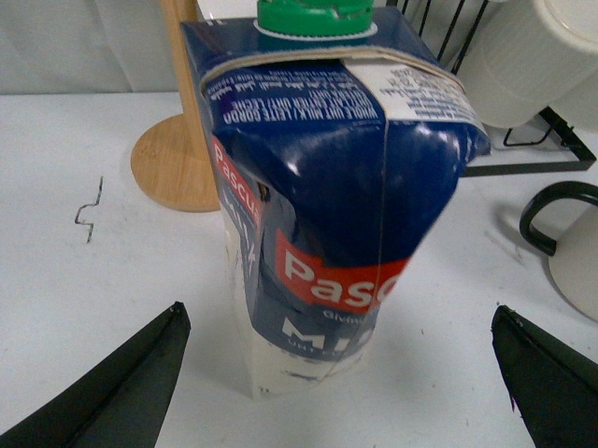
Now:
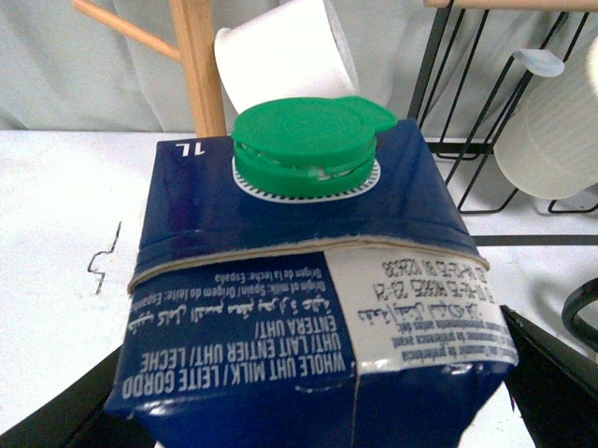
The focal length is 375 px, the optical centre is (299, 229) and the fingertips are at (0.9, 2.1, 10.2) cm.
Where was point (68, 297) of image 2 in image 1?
[61, 247]
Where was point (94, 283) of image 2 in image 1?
[84, 233]
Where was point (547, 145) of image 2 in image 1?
[501, 71]
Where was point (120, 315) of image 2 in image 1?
[114, 260]
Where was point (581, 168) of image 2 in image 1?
[529, 91]
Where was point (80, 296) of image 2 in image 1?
[72, 246]
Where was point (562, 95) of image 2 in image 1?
[513, 20]
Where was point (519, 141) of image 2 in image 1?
[476, 72]
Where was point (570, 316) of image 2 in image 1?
[526, 224]
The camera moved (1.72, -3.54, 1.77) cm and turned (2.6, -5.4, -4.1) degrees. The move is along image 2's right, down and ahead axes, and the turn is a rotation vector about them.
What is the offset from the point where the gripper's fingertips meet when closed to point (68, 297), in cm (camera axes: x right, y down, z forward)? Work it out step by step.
Same point in image 1: (61, 247)
Lens distortion: small
Without the rotation = (61, 247) rotated by (-2.6, 5.4, 4.1) degrees = (106, 248)
Shift in y = 248 - 297 = -49 px
Pixels from centre = 248 - 229 = 19 px
Depth = (focal length · move down - pixels from centre · move ahead) / shift = (375 · (-3.54) - 19 · 1.77) / (-49) = (-1327.5 - 33.63) / (-49) = -1361.13 / (-49) = 27.8 cm
Right of the camera ≈ -17.3 cm
Down from the camera ≈ 5.1 cm
From the fingertips = (right, down, depth) - fingertips = (-17.3, 5.1, 27.8) - (0.9, 2.1, 10.2) = (-18.2, 3.0, 17.6) cm
If I closed now, would that point be between the fingertips? no
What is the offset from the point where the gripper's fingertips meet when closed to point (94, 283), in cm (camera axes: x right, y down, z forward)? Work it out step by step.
Same point in image 1: (84, 233)
Lens distortion: small
Without the rotation = (84, 233) rotated by (-2.6, 5.4, 4.1) degrees = (128, 236)
Shift in y = 236 - 283 = -47 px
Pixels from centre = 236 - 229 = 7 px
Depth = (focal length · move down - pixels from centre · move ahead) / shift = (375 · (-3.54) - 7 · 1.77) / (-47) = (-1327.5 - 12.39) / (-47) = -1339.89 / (-47) = 28.5 cm
Right of the camera = (x - centre x) · depth / focal length = (94 - 299) · 28.5 / 375 = -15.6 cm
Down from the camera = (y - centre y) · depth / focal length = (283 - 229) · 28.5 / 375 = 4.1 cm
From the fingertips = (right, down, depth) - fingertips = (-15.6, 4.1, 28.5) - (0.9, 2.1, 10.2) = (-16.5, 2.0, 18.3) cm
If I closed now, would that point be between the fingertips? no
